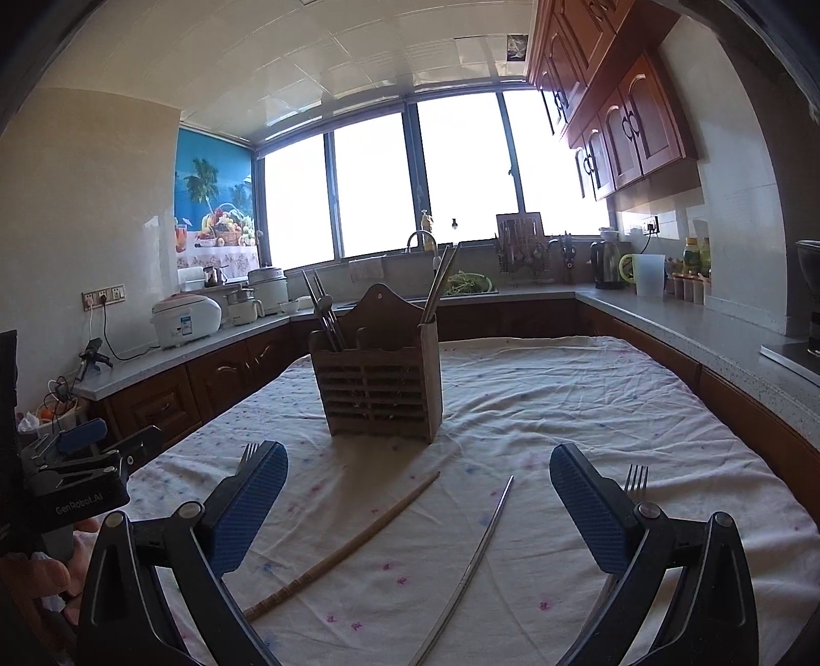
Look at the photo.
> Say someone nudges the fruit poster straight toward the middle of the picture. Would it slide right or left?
right
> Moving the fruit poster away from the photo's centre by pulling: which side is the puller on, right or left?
left
